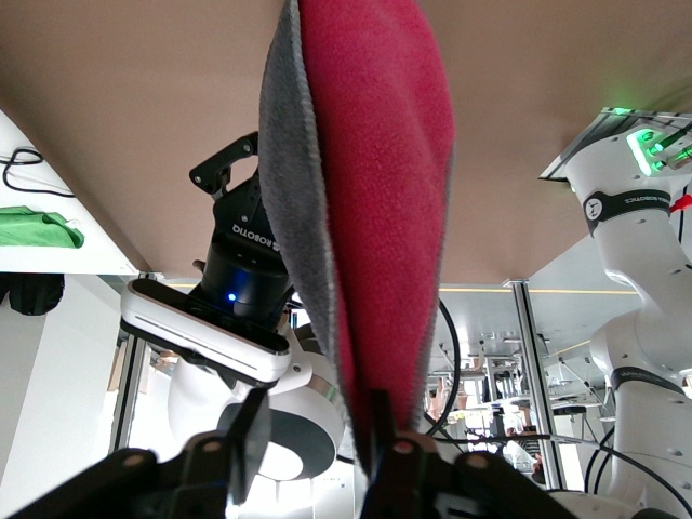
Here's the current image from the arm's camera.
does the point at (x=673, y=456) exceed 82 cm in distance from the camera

No

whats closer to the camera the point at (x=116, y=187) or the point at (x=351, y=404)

The point at (x=351, y=404)

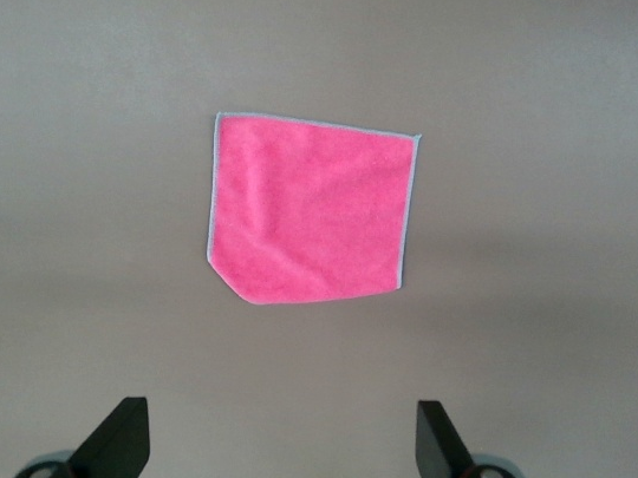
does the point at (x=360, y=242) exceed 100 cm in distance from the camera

No

